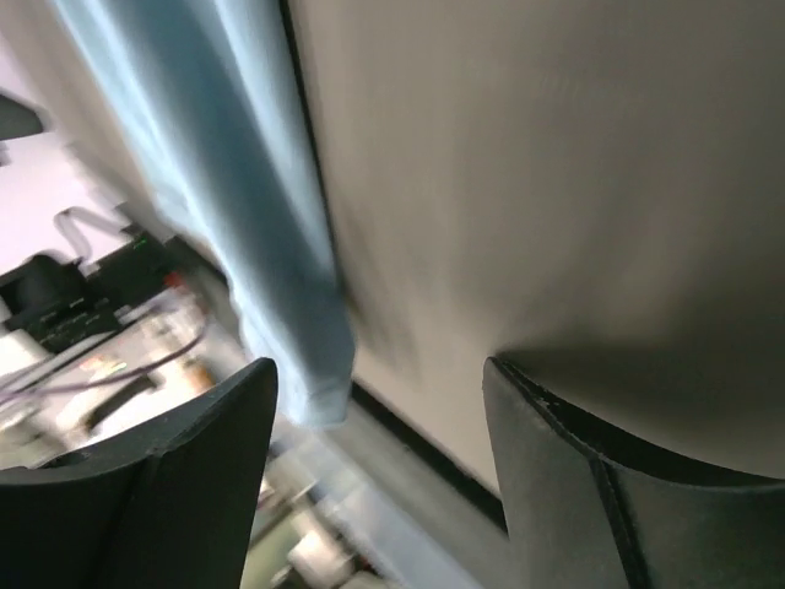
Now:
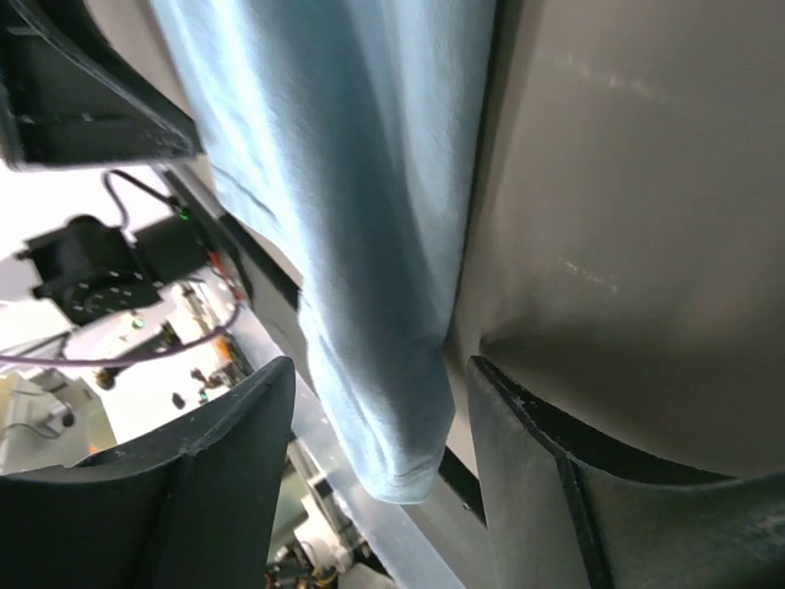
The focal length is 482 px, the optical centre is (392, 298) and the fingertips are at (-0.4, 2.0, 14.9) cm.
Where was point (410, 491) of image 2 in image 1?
[326, 413]
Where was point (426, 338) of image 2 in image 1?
[318, 283]
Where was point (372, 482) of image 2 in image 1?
[299, 411]
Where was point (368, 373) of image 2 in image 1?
[280, 323]
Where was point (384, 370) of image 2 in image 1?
[290, 316]
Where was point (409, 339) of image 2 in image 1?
[306, 286]
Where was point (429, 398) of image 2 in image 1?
[331, 330]
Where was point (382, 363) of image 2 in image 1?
[288, 311]
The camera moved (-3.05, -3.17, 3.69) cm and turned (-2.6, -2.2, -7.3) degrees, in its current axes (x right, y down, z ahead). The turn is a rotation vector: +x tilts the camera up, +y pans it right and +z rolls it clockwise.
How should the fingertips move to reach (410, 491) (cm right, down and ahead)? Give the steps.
In image 1: (326, 413)
Lens distortion: small
Corrected for the turn = (326, 413) rotated by (2.6, 2.2, 7.3) degrees = (333, 382)
Disparity in y = 382 - 491 = -109 px
Pixels from centre = 382 - 298 = 84 px
Depth = (focal length · move down - pixels from centre · move ahead) / disparity = (482 · (-3.17) - 84 · 3.69) / (-109) = (-1527.94 - 309.96) / (-109) = -1837.9 / (-109) = 16.9 cm
Right of the camera = (x - centre x) · depth / focal length = (410 - 392) · 16.9 / 482 = 0.6 cm
Down from the camera = (y - centre y) · depth / focal length = (491 - 298) · 16.9 / 482 = 6.8 cm
Offset = (right, down, depth) - fingertips = (0.6, 6.8, 16.9) - (-0.4, 2.0, 14.9) = (1.0, 4.8, 2.0) cm
Would the fingertips close on that exact spot? no
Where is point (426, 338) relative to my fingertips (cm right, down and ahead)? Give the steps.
In image 1: (318, 283)
Lens distortion: small
Corrected for the turn = (318, 283) rotated by (2.6, 2.2, 7.3) degrees = (340, 253)
Disparity in x = 340 - 426 = -86 px
Pixels from centre = 340 - 392 = -52 px
Depth = (focal length · move right - pixels from centre · move ahead) / disparity = (482 · (-3.05) - (-52) · 3.69) / (-86) = (-1470.1 - (-191.88)) / (-86) = -1278.22 / (-86) = 14.9 cm
Right of the camera = (x - centre x) · depth / focal length = (426 - 392) · 14.9 / 482 = 1.1 cm
Down from the camera = (y - centre y) · depth / focal length = (338 - 298) · 14.9 / 482 = 1.2 cm
Offset = (right, down, depth) - fingertips = (1.1, 1.2, 14.9) - (-0.4, 2.0, 14.9) = (1.5, -0.8, 0.0) cm
Would the fingertips close on that exact spot? maybe
